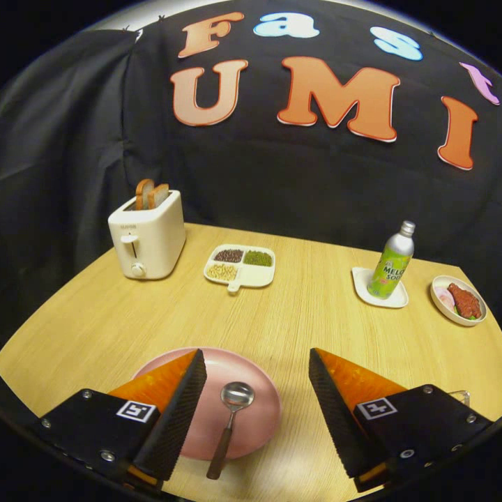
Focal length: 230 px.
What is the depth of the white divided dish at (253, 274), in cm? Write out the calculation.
Actual size: about 17.1 cm
Edges: (204, 265), (274, 272)
Size in pixels = sqrt((274 - 204)^2 + (272 - 265)^2) = 70 px
Distance = focal length * actual size / size in pixels = 230 * 17.1 / 70 = 56.2 cm
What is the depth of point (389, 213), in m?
0.638
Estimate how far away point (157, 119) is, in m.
0.681
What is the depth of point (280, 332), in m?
0.387
